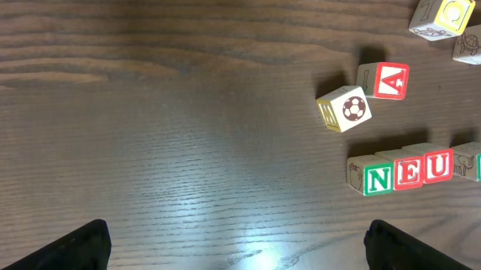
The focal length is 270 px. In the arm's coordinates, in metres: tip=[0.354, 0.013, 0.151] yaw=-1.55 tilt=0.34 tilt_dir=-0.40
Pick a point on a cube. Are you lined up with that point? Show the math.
Cube: pixel (443, 12)
Going straight down, the gripper lands at: (209, 150)
Offset right in the image ≈ 0.196 m
Offset up in the image ≈ 0.121 m
Image right, in the arm's axes = (cos(yaw), sin(yaw)) = (cos(-1.55), sin(-1.55)) = (0.021, -1.000)
Image up, in the arm's axes = (-sin(yaw), cos(yaw)) = (1.000, 0.021)
Move = offset right × image right + offset up × image up = 0.196 × (0.021, -1.000) + 0.121 × (1.000, 0.021) = (0.125, -0.193) m
Goal = tip + move = (0.354, 0.013) + (0.125, -0.193) = (0.479, -0.180) m
Distance to move = √(0.125² + (-0.193)²) = 0.230 m
Lined up (within 0.02 m)? 0.230 ≥ 0.02, so no
